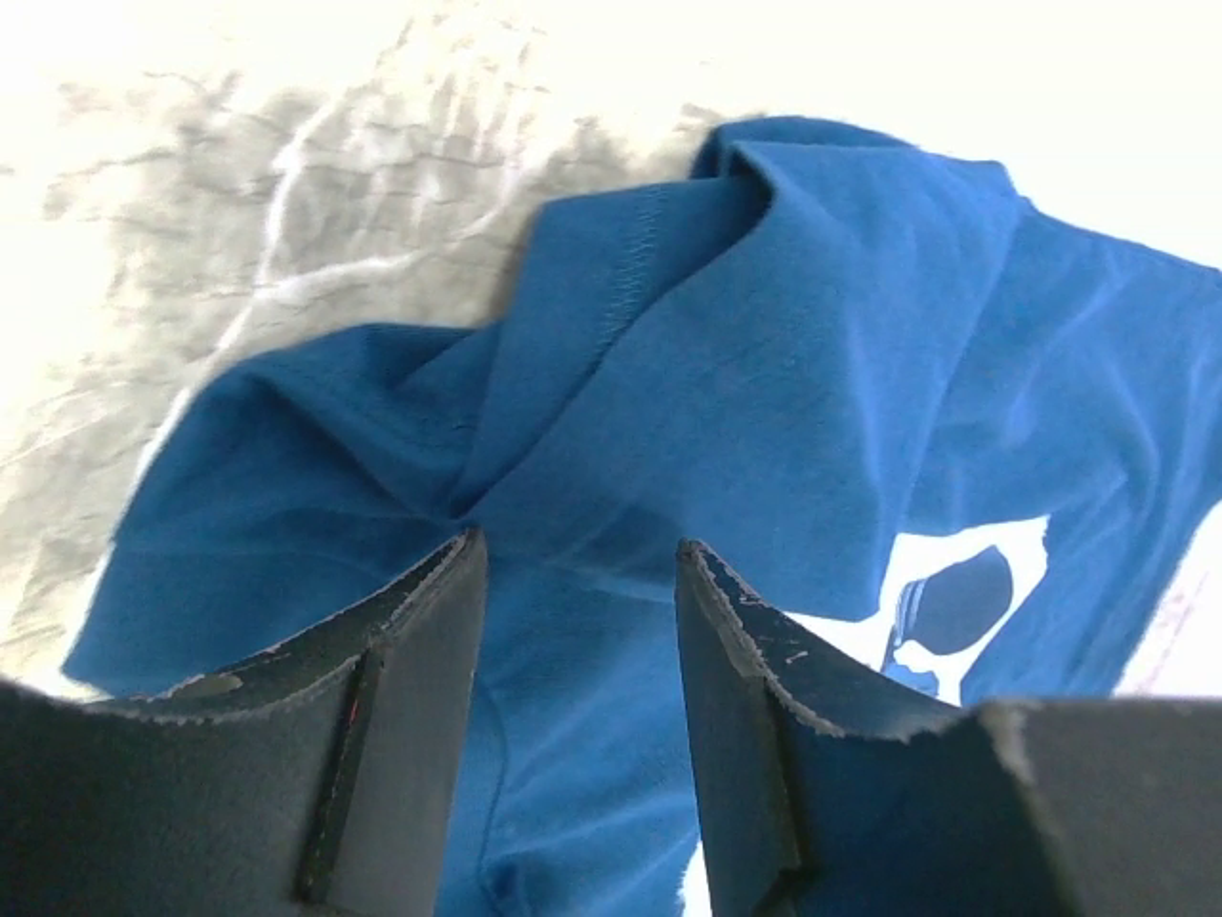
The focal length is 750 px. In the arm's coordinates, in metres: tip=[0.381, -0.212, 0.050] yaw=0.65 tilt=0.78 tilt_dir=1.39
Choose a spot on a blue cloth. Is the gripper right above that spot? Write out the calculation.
Blue cloth: pixel (808, 352)
Going straight down, the gripper lands at: (529, 517)
Error right in the picture ≈ 0.055 m
Error up in the picture ≈ 0.035 m
Picture right, in the arm's axes = (cos(yaw), sin(yaw)) = (cos(0.65), sin(0.65)) = (0.796, 0.605)
Picture up, in the arm's axes = (-sin(yaw), cos(yaw)) = (-0.605, 0.796)
Move = error right · picture right + error up · picture up = 0.055 · (0.796, 0.605) + 0.035 · (-0.605, 0.796) = (0.023, 0.061) m
Target = tip + move = (0.381, -0.212) + (0.023, 0.061) = (0.404, -0.151) m
Distance to move = √(0.023² + 0.061²) = 0.065 m
Lined up (within 0.02 m)? 0.065 ≥ 0.02, so no
